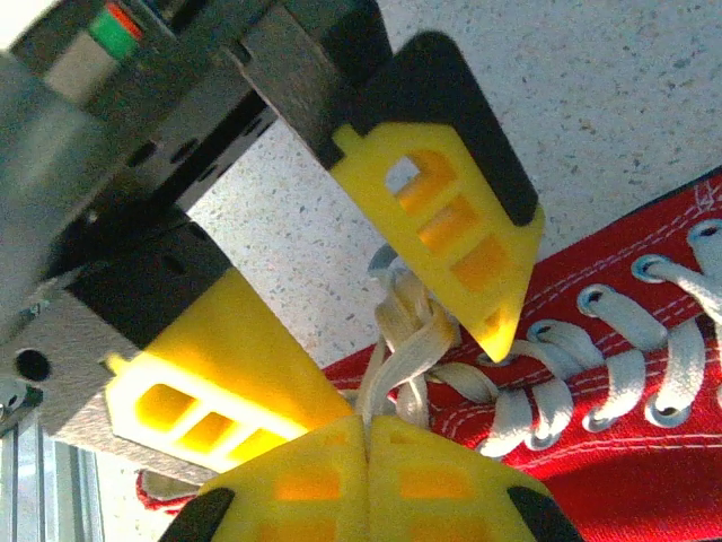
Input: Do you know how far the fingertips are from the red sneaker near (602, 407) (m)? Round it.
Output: It measures 0.05 metres.
